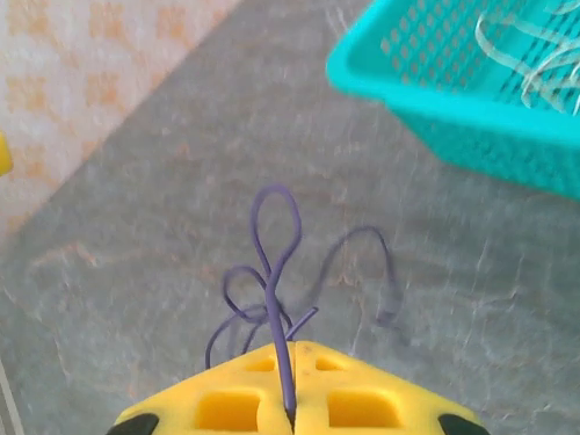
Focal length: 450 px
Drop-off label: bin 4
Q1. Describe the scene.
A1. A yellow gripper holds a looped purple cord above a grey, marbled surface. A teal perforated basket with pale cords inside sits at the upper right. A cream and orange patterned surface fills the upper left corner.

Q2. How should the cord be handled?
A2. Keep a firm grip on it and lift it slowly so that its loops don't snag or tangle.

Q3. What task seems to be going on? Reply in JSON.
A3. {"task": "picking up a cord, probably to put it in the basket"}

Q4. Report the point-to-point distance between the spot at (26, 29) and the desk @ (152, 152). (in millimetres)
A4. 227 mm

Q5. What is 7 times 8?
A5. 7 times 8 is 56.

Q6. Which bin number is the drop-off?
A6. The drop-off is bin 4.

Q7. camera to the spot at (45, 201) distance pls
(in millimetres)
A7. 590 mm

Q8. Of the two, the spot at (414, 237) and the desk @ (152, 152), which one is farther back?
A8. the desk @ (152, 152)

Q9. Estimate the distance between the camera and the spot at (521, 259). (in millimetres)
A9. 254 mm

